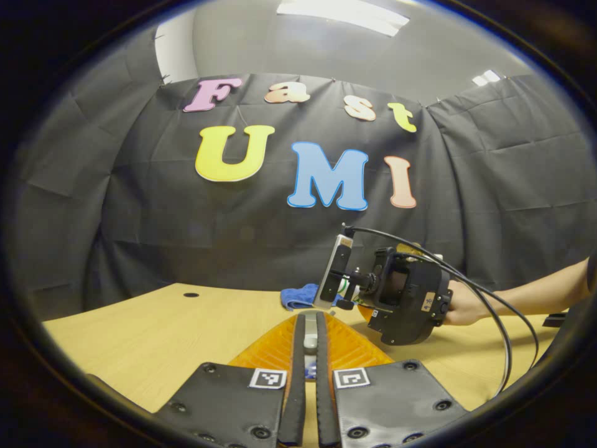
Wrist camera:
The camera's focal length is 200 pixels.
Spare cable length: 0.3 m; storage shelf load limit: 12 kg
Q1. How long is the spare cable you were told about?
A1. 0.3 m

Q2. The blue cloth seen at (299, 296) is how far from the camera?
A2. 23.8 in

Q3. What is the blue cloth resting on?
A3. The blue cloth is on the light wooden table.

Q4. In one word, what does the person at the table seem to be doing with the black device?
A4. Holding

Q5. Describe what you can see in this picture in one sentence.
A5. A fisheye view past your gripper's jaws shows a light wooden table with a blue cloth on it, a person's hand holding a black device with cables, and colourful letters on a black curtain behind.

